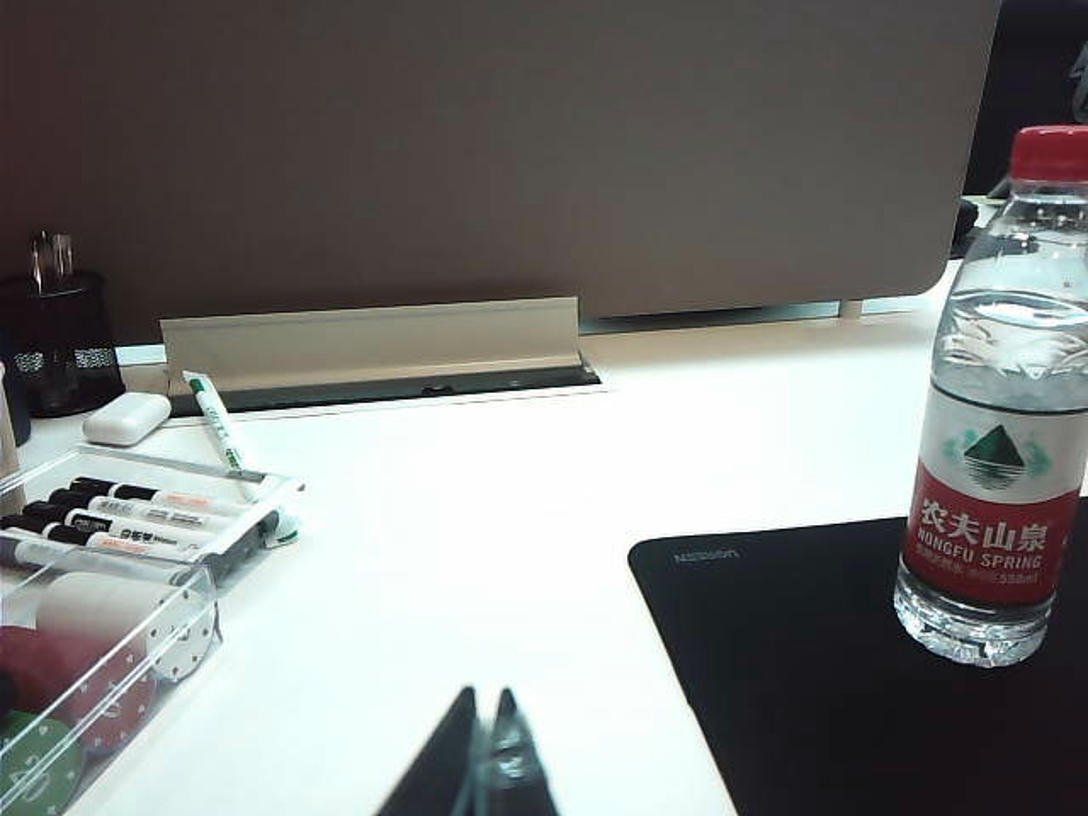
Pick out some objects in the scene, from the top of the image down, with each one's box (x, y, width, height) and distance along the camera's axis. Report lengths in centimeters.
1. gray desk divider panel: [0, 0, 998, 343]; 64.3 cm
2. clear plastic water bottle: [894, 126, 194, 540]; 30.0 cm
3. black mesh pen holder: [0, 270, 124, 148]; 60.6 cm
4. gray desk divider panel: [162, 298, 421, 98]; 70.8 cm
5. whiteboard marker: [182, 371, 117, 176]; 44.6 cm
6. clear plastic organizer: [0, 445, 304, 138]; 46.0 cm
7. whiteboard marker: [70, 476, 180, 41]; 44.6 cm
8. whiteboard marker: [49, 490, 182, 44]; 45.8 cm
9. black mouse pad: [629, 500, 459, 316]; 34.1 cm
10. whiteboard marker: [24, 502, 190, 47]; 42.4 cm
11. whiteboard marker: [0, 513, 182, 48]; 42.9 cm
12. whiteboard marker: [0, 527, 194, 56]; 40.0 cm
13. clear plastic organizer: [0, 549, 219, 267]; 31.3 cm
14. polka dot tape roll: [36, 573, 178, 109]; 33.2 cm
15. polka dot tape roll: [0, 627, 155, 126]; 29.5 cm
16. polka dot tape roll: [0, 711, 83, 105]; 26.2 cm

